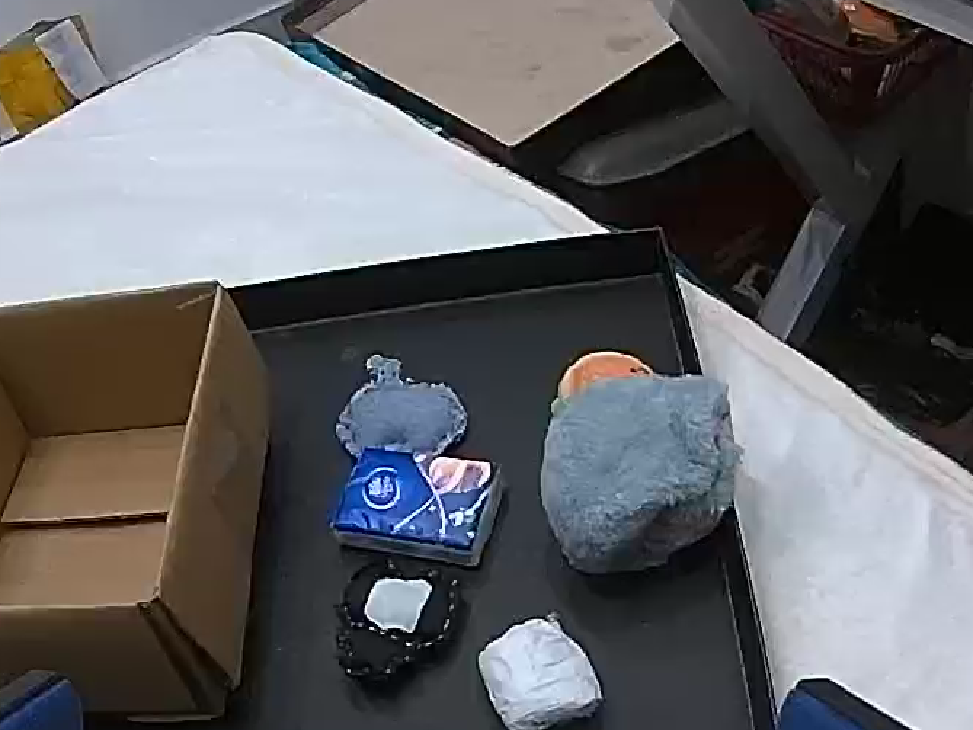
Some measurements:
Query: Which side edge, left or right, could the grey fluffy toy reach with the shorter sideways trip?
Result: right
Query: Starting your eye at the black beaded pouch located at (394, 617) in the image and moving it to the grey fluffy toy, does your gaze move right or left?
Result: right
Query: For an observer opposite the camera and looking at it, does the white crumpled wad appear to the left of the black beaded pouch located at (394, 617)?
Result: yes
